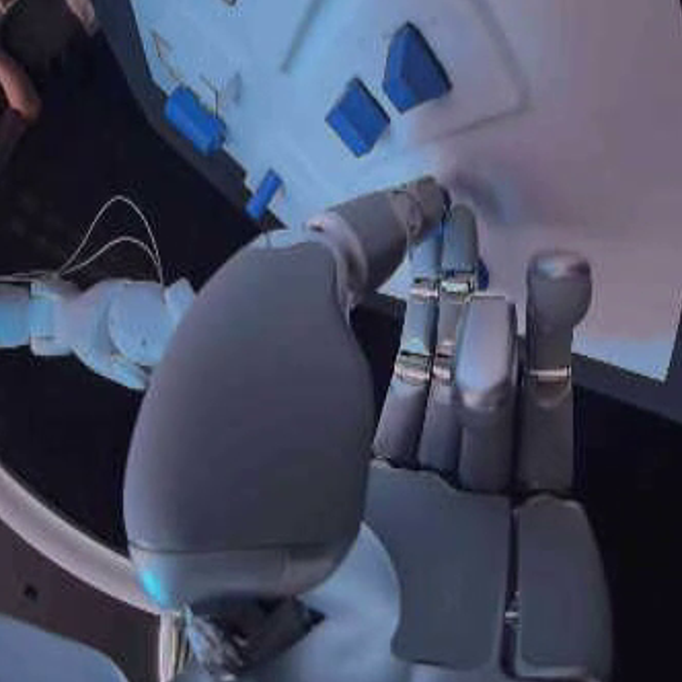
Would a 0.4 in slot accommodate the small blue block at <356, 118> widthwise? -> No
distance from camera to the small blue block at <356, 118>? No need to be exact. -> About 0.10 m
